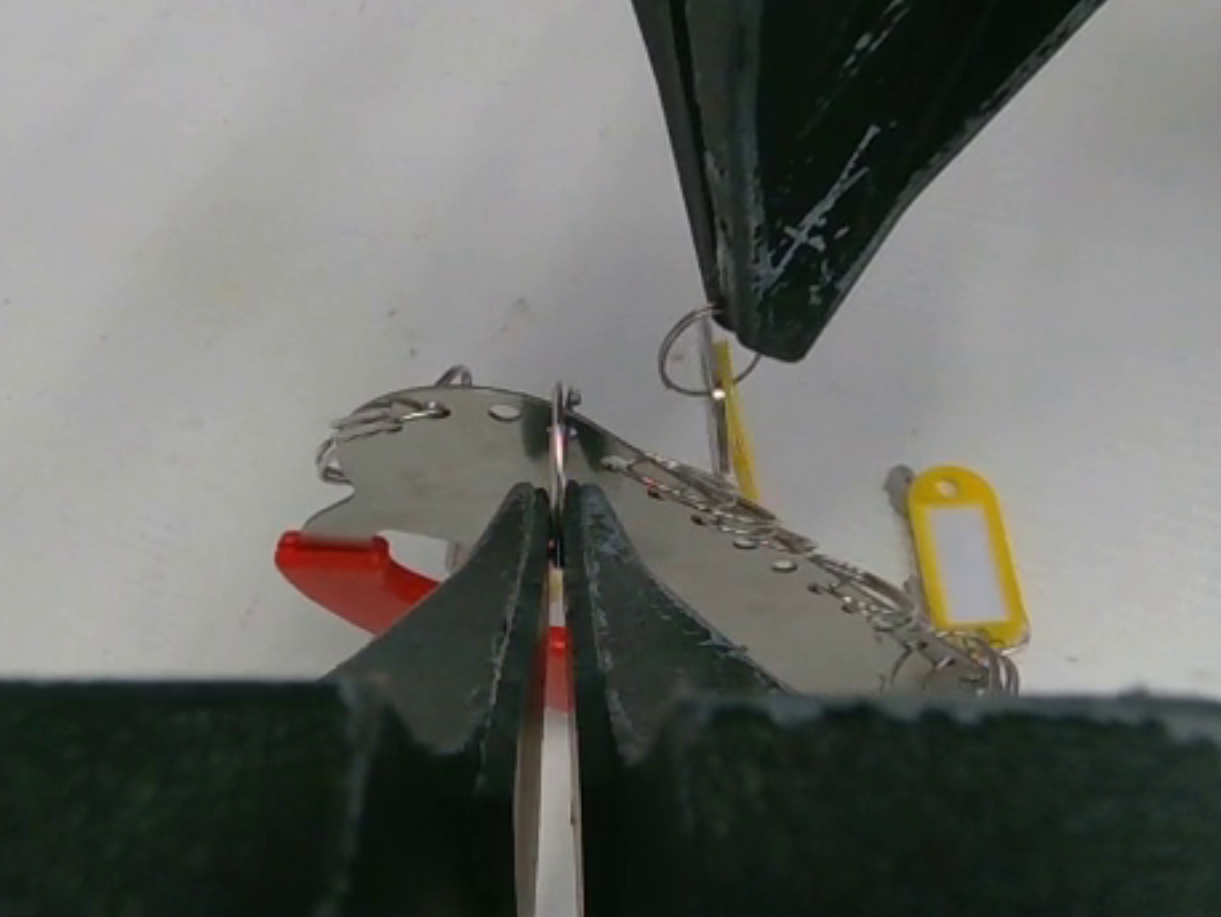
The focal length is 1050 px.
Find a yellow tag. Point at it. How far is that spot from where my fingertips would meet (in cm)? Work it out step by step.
Where the fingertips would meet: at (564, 508), depth ≈ 14.9 cm
Yellow tag: at (969, 577), depth ≈ 25.3 cm
Forward = object depth - fingertip depth = 25.3 - 14.9 = 10.4 cm
Right of the fingertips ≈ 9.8 cm
Down from the fingertips ≈ 3.0 cm
Total distance = √(forward² + right² + down²) = √(10.4² + 9.8² + 3.0²) = 14.6 cm
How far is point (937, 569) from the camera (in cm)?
25.3
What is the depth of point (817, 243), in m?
0.142
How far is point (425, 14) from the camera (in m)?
0.385
